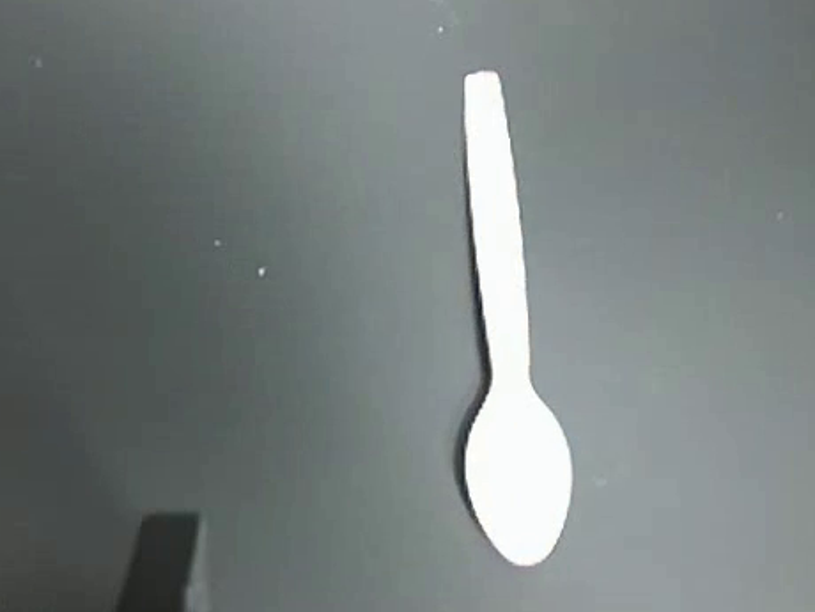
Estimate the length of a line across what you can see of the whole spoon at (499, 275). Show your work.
Actual size ≈ 15.0 cm
Edges: (483, 71), (524, 566)
Size in the image = sqrt((524 - 483)^2 + (566 - 71)^2) = 497 px
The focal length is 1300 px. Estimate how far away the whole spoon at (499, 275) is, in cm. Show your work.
Distance from the camera = focal length * actual size / size in the image = 1300 * 15.0 / 497 = 39.2 cm
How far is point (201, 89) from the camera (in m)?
0.374
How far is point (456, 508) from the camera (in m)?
0.405
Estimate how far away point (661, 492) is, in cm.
40.9
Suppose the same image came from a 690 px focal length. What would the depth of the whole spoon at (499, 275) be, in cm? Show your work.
Distance from the camera = focal length * actual size / size in the image = 690 * 15.0 / 497 = 20.8 cm
